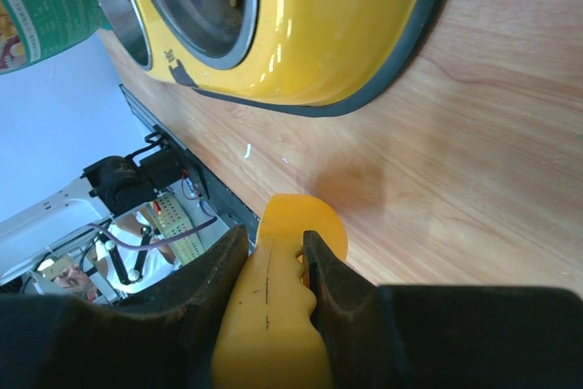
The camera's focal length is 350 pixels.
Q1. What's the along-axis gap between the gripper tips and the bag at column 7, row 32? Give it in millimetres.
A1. About 222 mm.

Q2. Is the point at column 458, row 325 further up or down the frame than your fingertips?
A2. Down.

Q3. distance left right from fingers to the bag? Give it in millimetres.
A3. 245 mm left.

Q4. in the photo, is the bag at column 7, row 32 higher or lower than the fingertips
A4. Higher.

